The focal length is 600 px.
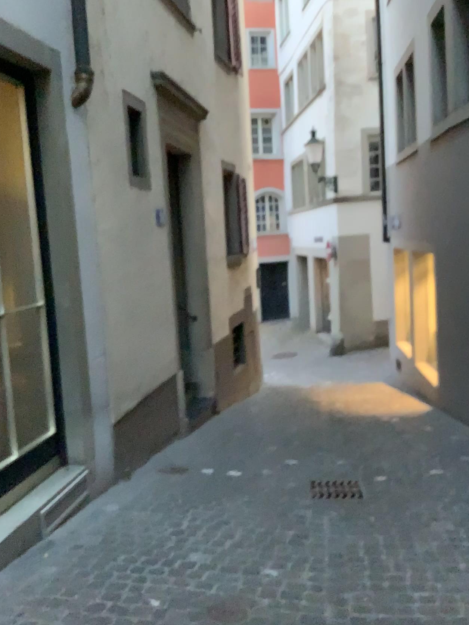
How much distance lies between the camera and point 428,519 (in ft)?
12.1

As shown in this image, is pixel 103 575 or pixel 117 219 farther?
pixel 117 219

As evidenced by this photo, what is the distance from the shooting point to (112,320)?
4438 millimetres

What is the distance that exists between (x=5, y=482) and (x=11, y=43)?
2.40m

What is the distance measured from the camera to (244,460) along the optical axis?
4961mm

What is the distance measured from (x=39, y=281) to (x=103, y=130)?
4.12ft

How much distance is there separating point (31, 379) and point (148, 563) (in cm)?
136

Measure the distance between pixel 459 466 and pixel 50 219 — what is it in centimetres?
349

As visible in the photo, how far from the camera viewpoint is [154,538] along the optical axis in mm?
3407

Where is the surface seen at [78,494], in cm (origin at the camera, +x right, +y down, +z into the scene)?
(-100, 116, 388)

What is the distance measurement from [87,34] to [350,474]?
3746 millimetres

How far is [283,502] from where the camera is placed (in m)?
4.03

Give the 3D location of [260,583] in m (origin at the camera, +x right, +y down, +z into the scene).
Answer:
(0.12, 1.29, 2.92)

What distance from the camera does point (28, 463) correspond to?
3602 mm

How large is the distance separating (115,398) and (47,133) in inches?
78.8

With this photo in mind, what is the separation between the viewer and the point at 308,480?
4.49 metres

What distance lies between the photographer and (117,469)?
4.46m

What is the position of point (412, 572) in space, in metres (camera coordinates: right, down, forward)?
(0.86, 1.26, 3.00)

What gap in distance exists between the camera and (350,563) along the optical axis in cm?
311
